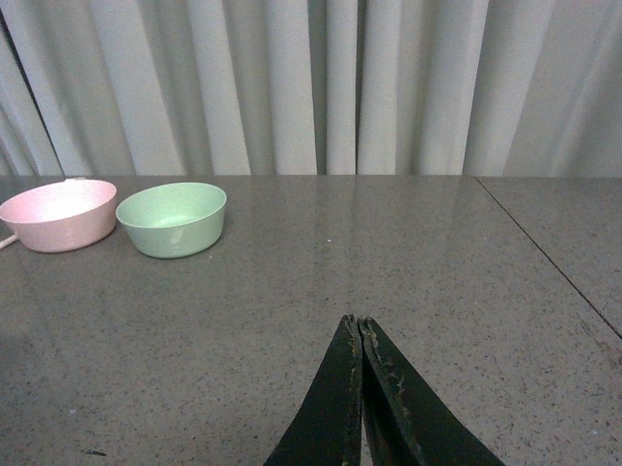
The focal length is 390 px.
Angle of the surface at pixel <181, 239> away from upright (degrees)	16°
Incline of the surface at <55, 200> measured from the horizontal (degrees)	60°
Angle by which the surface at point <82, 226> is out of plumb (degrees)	12°
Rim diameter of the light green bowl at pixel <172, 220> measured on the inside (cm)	11.7 cm
